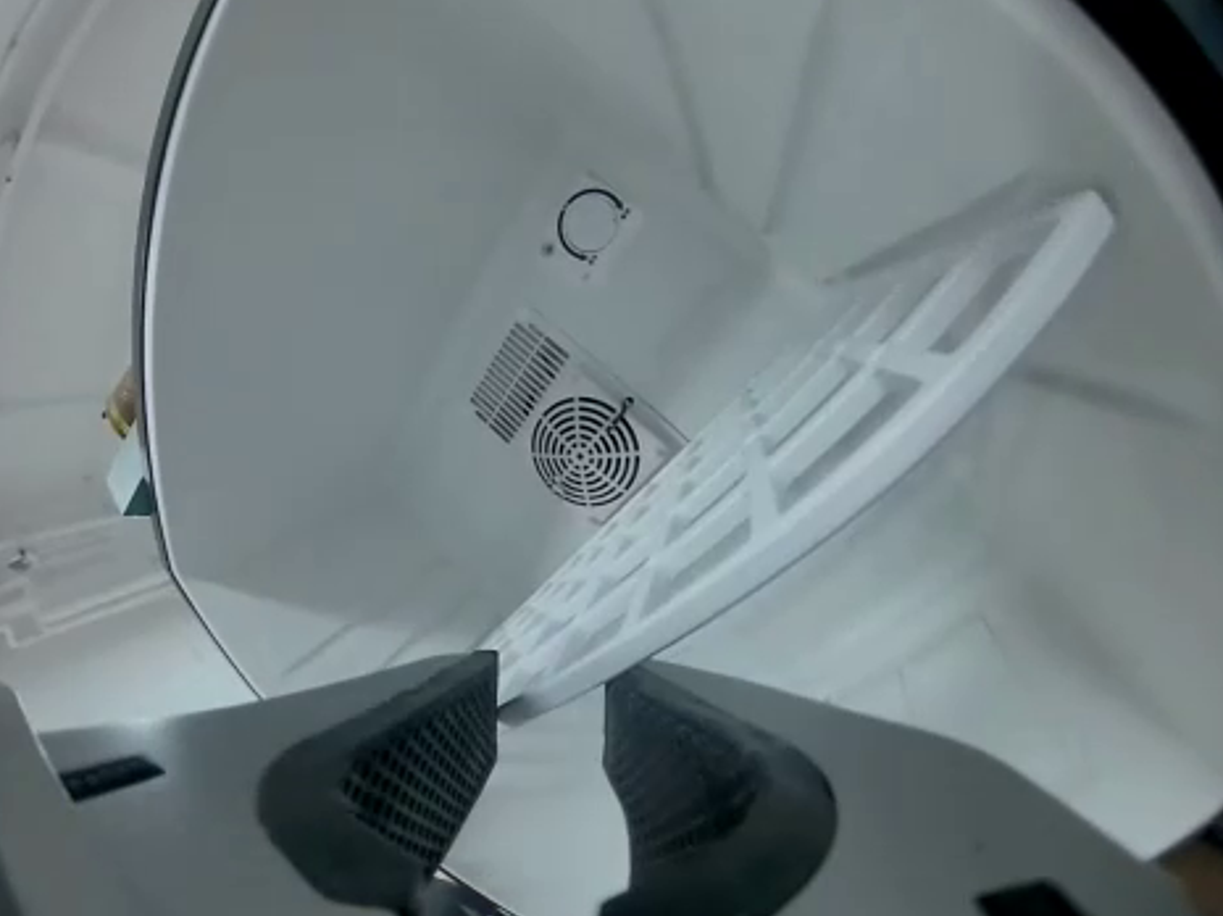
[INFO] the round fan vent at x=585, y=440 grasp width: 76 mm
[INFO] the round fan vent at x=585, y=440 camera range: 263 mm
